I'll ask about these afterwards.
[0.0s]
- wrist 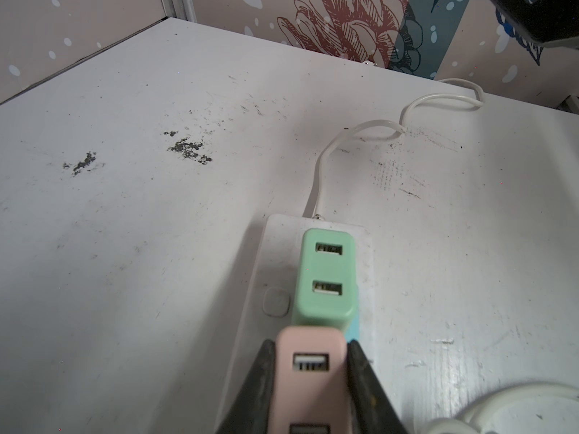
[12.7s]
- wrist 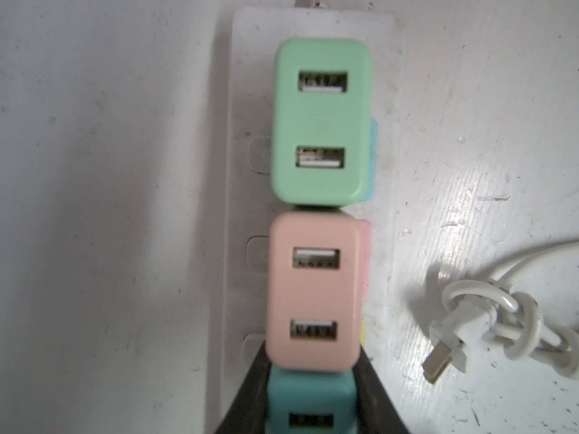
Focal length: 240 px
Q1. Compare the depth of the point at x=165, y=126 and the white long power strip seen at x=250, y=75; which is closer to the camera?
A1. white long power strip seen at x=250, y=75

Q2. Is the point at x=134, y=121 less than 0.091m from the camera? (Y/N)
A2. N

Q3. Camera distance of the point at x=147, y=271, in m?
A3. 0.15

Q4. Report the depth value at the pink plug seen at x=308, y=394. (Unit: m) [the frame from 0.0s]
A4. 0.08

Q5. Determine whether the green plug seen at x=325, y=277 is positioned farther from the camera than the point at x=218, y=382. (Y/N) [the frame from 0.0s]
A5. N

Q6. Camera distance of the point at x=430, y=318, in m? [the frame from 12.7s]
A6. 0.13

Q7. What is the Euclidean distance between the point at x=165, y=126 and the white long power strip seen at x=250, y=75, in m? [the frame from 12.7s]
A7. 0.07

